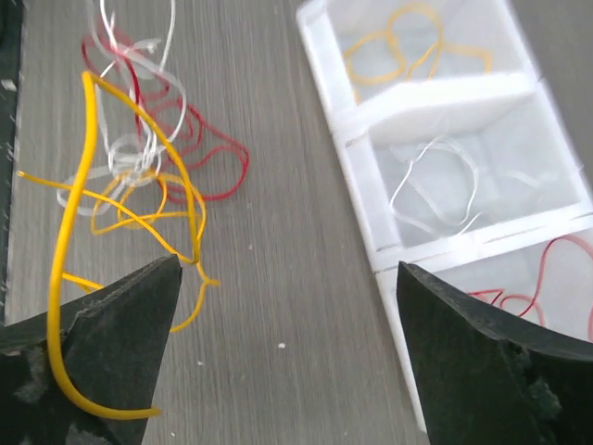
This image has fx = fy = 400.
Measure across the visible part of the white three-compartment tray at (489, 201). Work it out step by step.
Physical span ≈ 18.8 cm
Edges: (358, 218), (572, 148)
Apparent span = √((572 - 358)² + (218 - 148)²) = 225 px
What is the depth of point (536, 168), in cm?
33.3
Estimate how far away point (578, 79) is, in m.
0.471
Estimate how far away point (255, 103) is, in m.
0.358
